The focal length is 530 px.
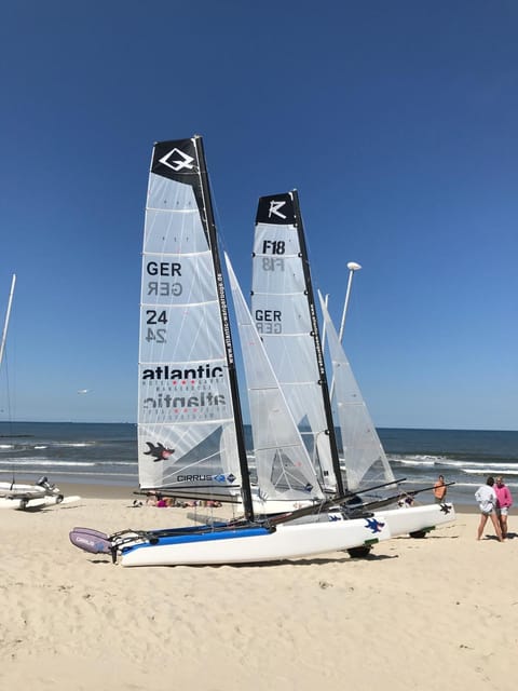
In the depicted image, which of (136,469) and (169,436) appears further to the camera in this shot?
(136,469)

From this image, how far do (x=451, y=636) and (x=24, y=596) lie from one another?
4.62m

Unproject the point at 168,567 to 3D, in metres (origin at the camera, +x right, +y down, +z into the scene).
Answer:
(-1.36, 3.35, 7.96)

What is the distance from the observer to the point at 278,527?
8.55 meters

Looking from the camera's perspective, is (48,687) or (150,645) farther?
(150,645)

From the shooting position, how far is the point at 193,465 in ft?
28.7

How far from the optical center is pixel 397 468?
37250mm

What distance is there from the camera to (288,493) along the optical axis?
375 inches

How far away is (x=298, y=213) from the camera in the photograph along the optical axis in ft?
42.7

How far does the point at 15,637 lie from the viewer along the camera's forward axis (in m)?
4.77

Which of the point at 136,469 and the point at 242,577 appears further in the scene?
the point at 136,469

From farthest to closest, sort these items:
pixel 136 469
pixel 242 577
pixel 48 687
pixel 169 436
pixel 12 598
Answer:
pixel 136 469 > pixel 169 436 > pixel 242 577 > pixel 12 598 > pixel 48 687

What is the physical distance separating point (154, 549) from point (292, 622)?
3171 millimetres

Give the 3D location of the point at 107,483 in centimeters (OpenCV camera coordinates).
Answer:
(-791, 718, 2748)

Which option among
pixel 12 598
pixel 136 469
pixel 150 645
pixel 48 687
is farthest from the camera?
pixel 136 469

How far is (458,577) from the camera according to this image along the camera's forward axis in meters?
7.98

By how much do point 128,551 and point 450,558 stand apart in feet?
18.2

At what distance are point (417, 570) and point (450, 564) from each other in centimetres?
95

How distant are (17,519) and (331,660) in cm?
1148

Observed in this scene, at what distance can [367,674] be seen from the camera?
4559 mm

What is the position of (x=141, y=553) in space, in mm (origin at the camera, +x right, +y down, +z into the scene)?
(-1779, 3157, 8000)

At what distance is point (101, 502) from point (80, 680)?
15.7 m

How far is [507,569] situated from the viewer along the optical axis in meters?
8.58
